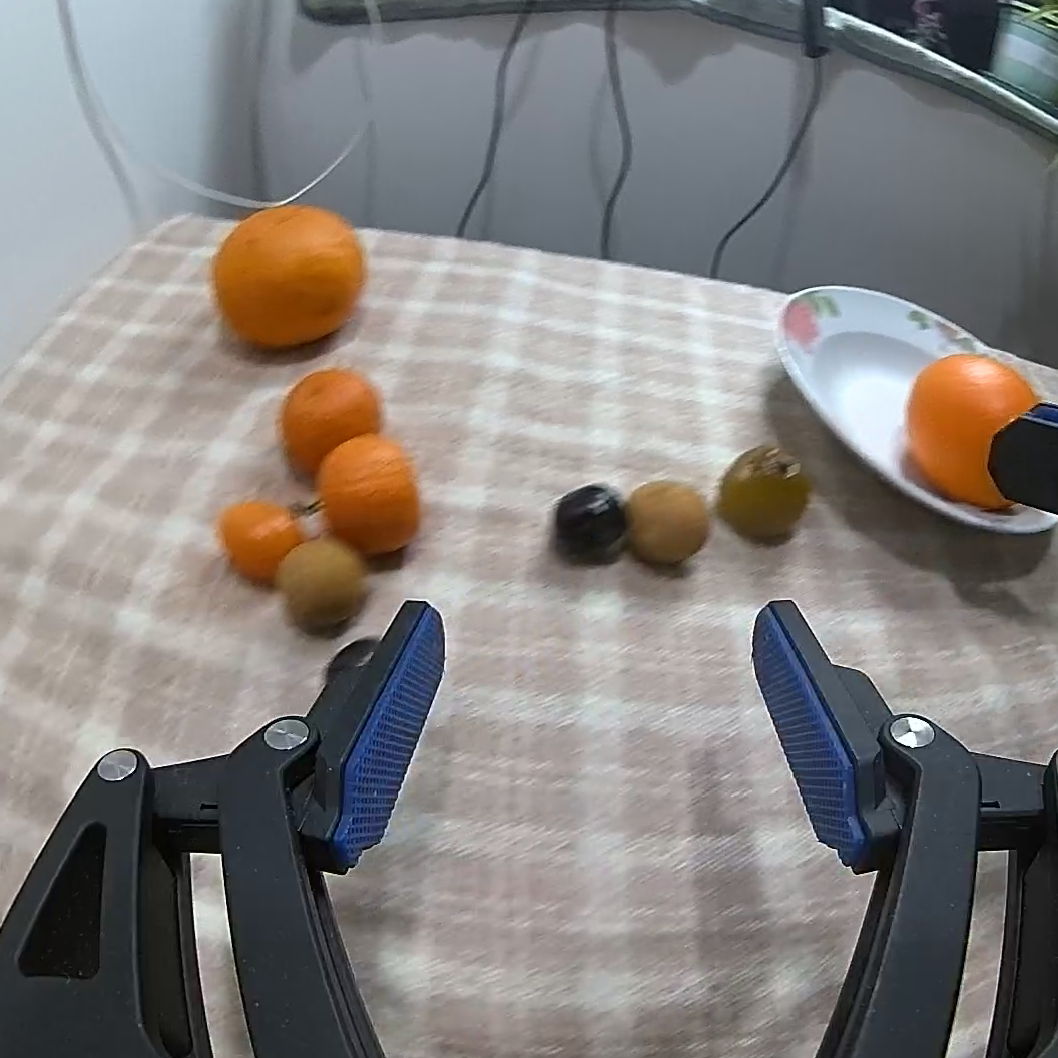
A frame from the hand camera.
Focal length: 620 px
Pulling the white floral plate @ 853,349 to centre it in the picture: is the trailing edge its left or right side?
Options: left | right
=> right
Claim one says the large orange @ 291,273 is the smaller object; claim two says the small dark fruit @ 591,521 is the smaller object. Which is right, claim one or claim two?
Options: claim one | claim two
=> claim two
Rotate the picture 270 degrees clockwise. Does the small dark fruit @ 591,521 end up above or below the large orange @ 291,273?
Options: above | below
=> above
For someone being photographed and looking back at this camera, is the white floral plate @ 853,349 on their left or right?
Options: left | right
=> left
If each were laid down on its own shelf, which would need the longer shelf, the large orange @ 291,273 or the small dark fruit @ 591,521?
Options: the large orange | the small dark fruit
=> the large orange
